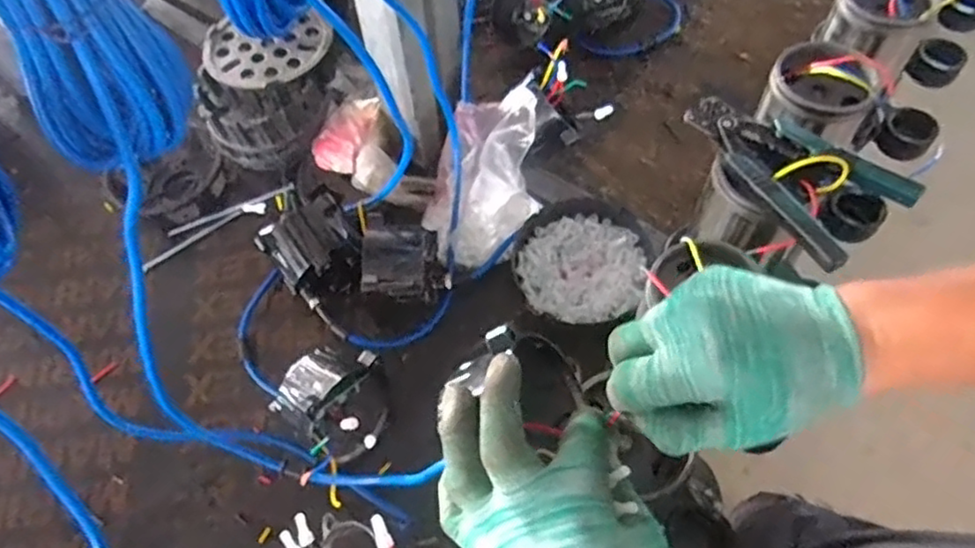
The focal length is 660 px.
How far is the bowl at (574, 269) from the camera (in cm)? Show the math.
Opposite edges: (512, 258), (654, 257)
True size across the line of sight: about 15.2 cm
Size in the image = sqrt((654 - 512)^2 + (258 - 257)^2) = 142 px
Distance from the camera = focal length * true size / size in the image = 660 * 15.2 / 142 = 70.6 cm
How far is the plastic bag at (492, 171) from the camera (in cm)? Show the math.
Opposite edges: (531, 72), (473, 269)
True size across the line of sight: about 22.6 cm
Size in the image = sqrt((531 - 473)^2 + (269 - 72)^2) = 205 px
Distance from the camera = focal length * true size / size in the image = 660 * 22.6 / 205 = 72.8 cm
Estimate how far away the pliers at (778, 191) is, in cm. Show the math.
Opposite edges: (696, 103), (847, 259)
True size across the line of sight: about 17.5 cm
Size in the image = sqrt((847 - 696)^2 + (259 - 103)^2) = 217 px
Distance from the camera = focal length * true size / size in the image = 660 * 17.5 / 217 = 53.2 cm
